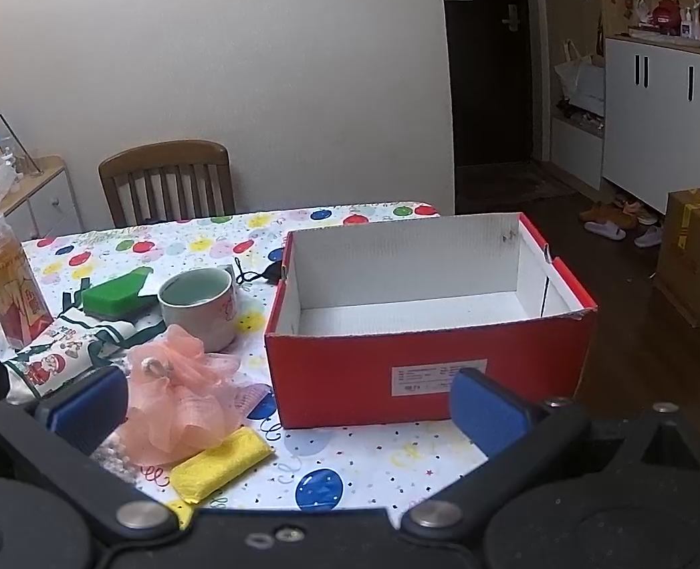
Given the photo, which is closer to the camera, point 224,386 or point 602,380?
point 224,386

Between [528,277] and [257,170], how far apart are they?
44.68 inches

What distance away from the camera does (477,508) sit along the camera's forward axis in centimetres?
6.6

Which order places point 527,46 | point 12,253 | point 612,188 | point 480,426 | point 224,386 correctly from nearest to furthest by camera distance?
point 480,426
point 224,386
point 12,253
point 612,188
point 527,46

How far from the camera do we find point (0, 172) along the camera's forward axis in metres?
1.028

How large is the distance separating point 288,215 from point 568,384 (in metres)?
0.582

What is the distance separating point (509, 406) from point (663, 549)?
0.060 metres

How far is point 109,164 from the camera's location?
1369 millimetres

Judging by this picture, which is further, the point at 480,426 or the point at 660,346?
the point at 660,346

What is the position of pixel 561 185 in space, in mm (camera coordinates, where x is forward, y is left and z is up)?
(2827, -1308, 583)

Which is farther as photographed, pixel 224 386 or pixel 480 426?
pixel 224 386

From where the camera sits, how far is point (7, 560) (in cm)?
4.3

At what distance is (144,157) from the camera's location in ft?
4.539

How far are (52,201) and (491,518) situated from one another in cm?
153.8

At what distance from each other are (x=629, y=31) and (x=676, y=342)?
1609mm

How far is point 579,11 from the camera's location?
2536 millimetres

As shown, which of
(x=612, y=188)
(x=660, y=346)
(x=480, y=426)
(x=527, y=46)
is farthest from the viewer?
(x=527, y=46)

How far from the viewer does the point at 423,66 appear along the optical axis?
140.6 cm

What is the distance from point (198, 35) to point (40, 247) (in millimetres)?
799

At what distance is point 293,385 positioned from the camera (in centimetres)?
40.2

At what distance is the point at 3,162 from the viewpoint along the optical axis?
1046 millimetres

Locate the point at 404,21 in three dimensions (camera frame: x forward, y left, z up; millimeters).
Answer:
(1330, -178, 773)

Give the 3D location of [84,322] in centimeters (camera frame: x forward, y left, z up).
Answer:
(56.5, 33.2, -5.2)
